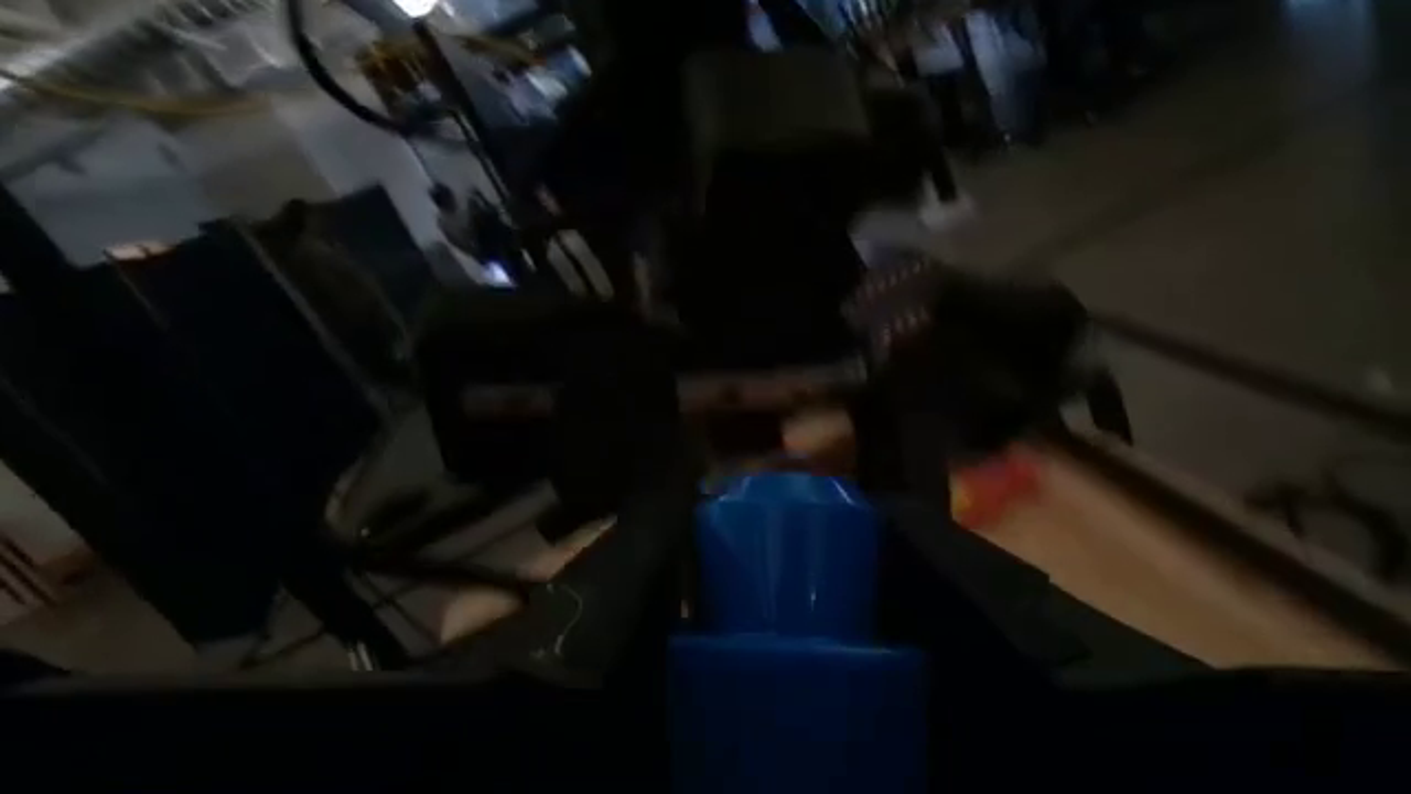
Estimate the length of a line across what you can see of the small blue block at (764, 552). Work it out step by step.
Actual span ≈ 2.4 cm
Endpoints: (700, 549), (878, 560)
Span in the image = √((878 − 700)² + (560 − 549)²) = 178 px
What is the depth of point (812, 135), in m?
0.172
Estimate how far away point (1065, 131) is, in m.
4.313
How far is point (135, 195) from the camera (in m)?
4.534
